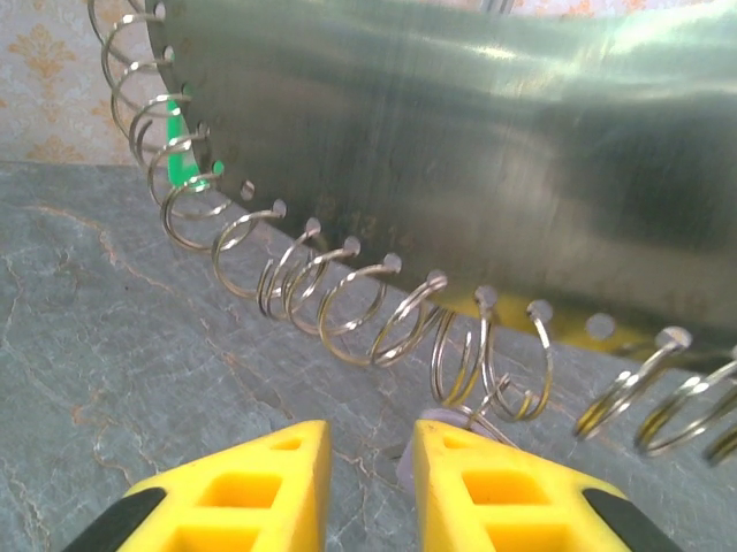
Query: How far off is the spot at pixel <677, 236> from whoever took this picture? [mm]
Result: That's 66 mm.
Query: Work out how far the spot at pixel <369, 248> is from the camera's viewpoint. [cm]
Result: It's 9.2 cm away.
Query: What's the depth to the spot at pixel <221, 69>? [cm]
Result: Roughly 9.7 cm from the viewpoint.
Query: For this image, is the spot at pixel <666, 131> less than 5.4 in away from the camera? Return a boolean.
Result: True
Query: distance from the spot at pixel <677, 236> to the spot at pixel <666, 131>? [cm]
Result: The distance is about 1.5 cm.
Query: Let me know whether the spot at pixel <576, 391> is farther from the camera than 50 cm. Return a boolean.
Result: False
